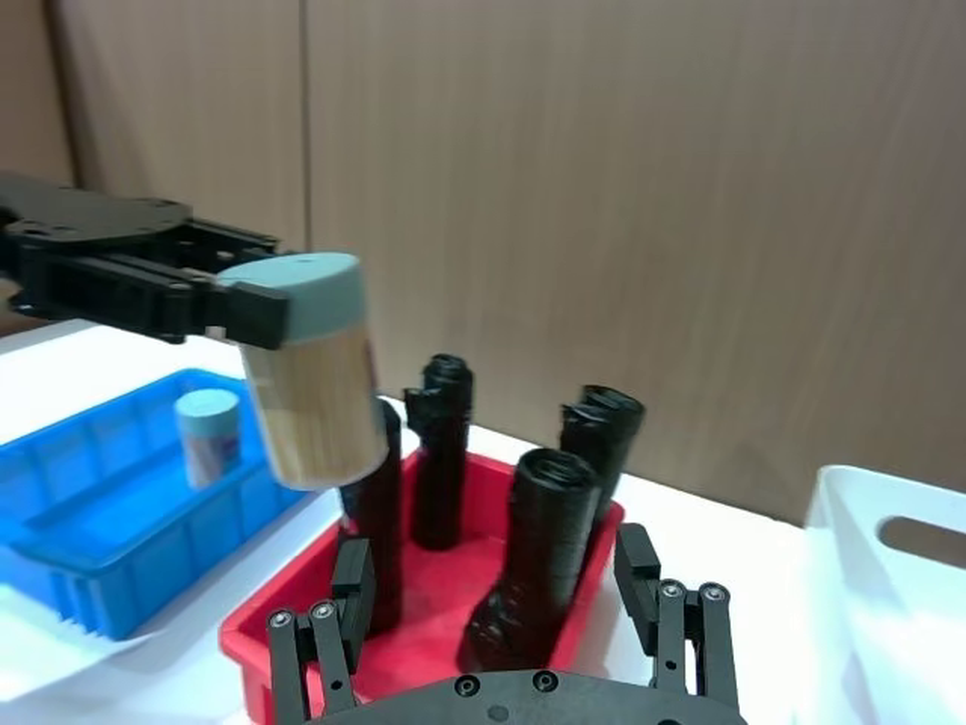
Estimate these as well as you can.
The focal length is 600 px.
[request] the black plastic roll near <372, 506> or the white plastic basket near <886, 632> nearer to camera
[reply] the black plastic roll
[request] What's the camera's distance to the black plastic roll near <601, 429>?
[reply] 40 cm
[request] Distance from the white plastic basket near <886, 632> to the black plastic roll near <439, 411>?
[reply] 38 cm
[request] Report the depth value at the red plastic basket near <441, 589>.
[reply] 45 cm
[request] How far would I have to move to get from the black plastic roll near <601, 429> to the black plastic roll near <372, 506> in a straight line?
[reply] 16 cm
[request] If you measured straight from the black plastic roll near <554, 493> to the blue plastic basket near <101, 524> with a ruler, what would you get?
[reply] 39 cm
